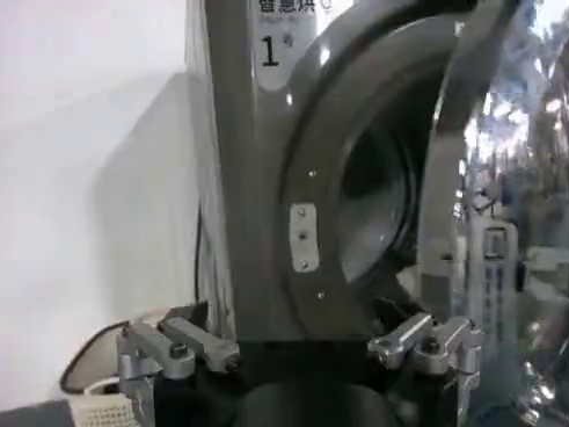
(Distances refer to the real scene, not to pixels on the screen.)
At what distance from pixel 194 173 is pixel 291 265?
784 mm

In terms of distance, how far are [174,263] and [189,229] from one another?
0.117 m

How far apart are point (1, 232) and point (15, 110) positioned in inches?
13.42

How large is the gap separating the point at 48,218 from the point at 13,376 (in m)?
0.471

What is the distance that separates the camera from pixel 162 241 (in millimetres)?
1167

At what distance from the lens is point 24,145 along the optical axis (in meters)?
1.052

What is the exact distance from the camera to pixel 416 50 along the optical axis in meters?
0.469

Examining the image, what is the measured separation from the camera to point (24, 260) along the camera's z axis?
1070mm

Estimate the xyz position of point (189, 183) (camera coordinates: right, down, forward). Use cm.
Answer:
(-29.3, -9.1, 117.5)

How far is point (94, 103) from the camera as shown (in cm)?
109.3

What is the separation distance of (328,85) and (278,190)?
0.136 meters

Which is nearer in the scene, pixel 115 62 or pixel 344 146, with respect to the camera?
pixel 344 146

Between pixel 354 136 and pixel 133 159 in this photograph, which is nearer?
pixel 354 136

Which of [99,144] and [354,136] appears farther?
[99,144]

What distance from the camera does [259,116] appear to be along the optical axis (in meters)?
0.437

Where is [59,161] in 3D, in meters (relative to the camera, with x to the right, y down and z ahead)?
(-0.644, -0.148, 1.080)

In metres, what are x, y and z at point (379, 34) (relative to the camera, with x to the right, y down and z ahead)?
(0.112, -0.212, 0.456)

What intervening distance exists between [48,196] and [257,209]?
89.6 centimetres

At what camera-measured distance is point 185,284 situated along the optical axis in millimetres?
1192

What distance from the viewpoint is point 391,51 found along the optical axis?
1.516 feet

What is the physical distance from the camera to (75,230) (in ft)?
3.617
